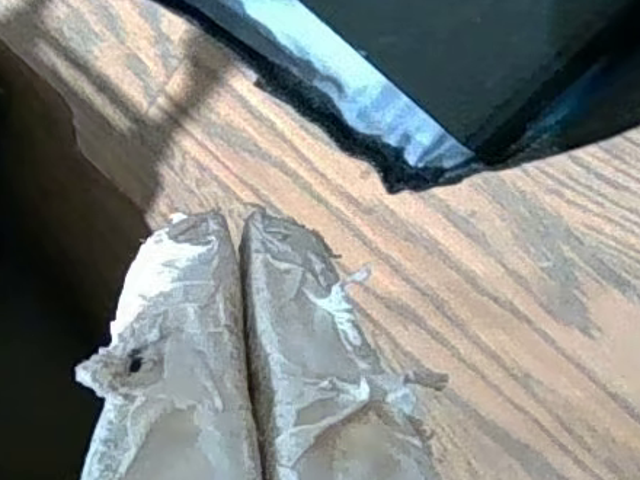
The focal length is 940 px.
Operator: What's the distance to point (x=50, y=77) from the camera position, in metres? Number only.
Robot: 0.519
Operator: depth of point (x=409, y=162)
[metres] Number only.
Robot: 0.290
Operator: Is point (x=575, y=204) less than 0.97 metres from the camera?
Robot: Yep
Operator: What's the depth of point (x=51, y=367) in this frame, in metres? Number only.
Robot: 0.537
Operator: Depth estimate for point (x=584, y=8), please. [metres] Number only.
Robot: 0.234
Operator: camera to point (x=262, y=191) distance pls
[metres] Number only.
Robot: 0.504
